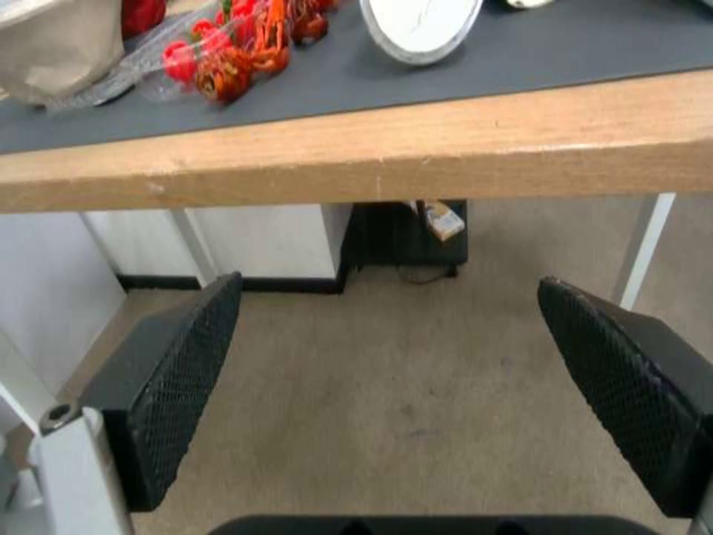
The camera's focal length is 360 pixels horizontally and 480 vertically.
Given the surface at 91,230 and the surface at 388,395, return the one closer to the camera.
(A) the surface at 91,230
(B) the surface at 388,395
(B)

The surface at 447,111 or the surface at 607,218: which one is farther away from the camera?
(A) the surface at 447,111
(B) the surface at 607,218
(B)

depth check: the surface at 85,151 vs the surface at 521,345, which is farther
(A) the surface at 521,345
(B) the surface at 85,151
(A)

How far is it from the surface at 91,230 over to the surface at 705,336?
(A) 1054 millimetres
(B) 2075 millimetres
(C) 4084 millimetres
(B)

what is distance of the surface at 705,336 to the camera
(A) 959 millimetres
(B) 4206 millimetres
(C) 8810 millimetres
(D) 2008 millimetres
(A)

